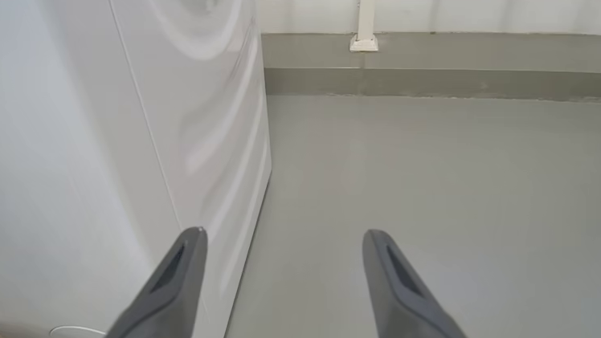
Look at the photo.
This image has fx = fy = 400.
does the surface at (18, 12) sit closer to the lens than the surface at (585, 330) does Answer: Yes.
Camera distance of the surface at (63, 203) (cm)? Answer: 25 cm.
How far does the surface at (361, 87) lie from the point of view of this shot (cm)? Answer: 95 cm.
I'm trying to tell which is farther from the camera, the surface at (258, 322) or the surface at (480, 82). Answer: The surface at (480, 82).
